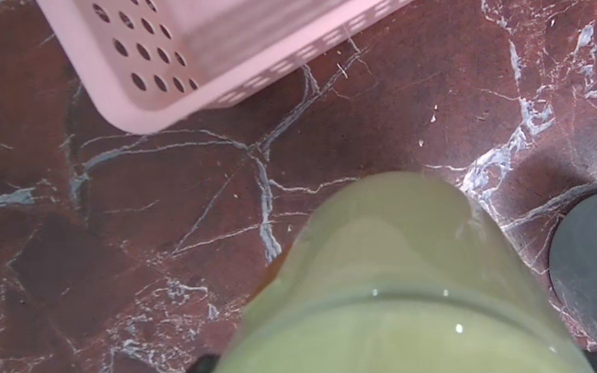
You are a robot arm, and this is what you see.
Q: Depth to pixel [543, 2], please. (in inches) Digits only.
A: 8.2
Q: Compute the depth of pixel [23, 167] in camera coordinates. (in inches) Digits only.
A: 11.2
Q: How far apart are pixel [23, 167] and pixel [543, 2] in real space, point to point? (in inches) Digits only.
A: 12.4
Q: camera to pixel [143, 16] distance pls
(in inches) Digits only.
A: 8.5
